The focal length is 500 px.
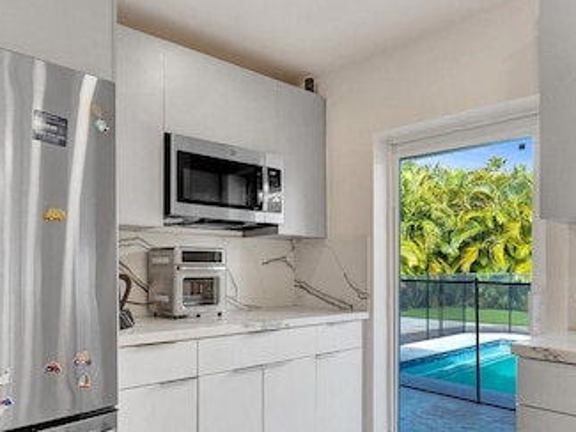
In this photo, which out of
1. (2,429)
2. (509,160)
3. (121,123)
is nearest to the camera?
(2,429)

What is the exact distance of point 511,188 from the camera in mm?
2658

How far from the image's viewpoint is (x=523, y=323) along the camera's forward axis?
8.45 feet

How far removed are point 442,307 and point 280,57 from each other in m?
1.76

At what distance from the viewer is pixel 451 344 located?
9.77 feet

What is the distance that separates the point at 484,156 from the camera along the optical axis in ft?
9.11

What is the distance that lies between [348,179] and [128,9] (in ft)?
5.05

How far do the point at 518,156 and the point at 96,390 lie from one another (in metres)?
2.27

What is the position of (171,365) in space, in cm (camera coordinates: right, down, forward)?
(-49, 62, 200)

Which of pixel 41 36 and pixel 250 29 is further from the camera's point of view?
pixel 250 29

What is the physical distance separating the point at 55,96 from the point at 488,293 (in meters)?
2.31

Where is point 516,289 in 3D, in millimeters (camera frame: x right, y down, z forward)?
(1160, 385, 2604)

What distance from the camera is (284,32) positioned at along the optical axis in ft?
9.01

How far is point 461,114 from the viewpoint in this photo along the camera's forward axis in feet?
8.67

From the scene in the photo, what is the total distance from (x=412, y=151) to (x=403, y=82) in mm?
405

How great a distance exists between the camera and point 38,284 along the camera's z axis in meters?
1.42

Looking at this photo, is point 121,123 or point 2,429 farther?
point 121,123

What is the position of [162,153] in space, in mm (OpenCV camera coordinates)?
(-609, -294, 2395)

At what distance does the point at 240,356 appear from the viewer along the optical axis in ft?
7.41

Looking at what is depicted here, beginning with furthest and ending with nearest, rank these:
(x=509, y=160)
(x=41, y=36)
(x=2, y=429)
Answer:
(x=509, y=160), (x=41, y=36), (x=2, y=429)

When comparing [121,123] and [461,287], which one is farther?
[461,287]

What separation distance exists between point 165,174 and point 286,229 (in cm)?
85

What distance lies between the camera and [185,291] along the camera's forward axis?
248cm
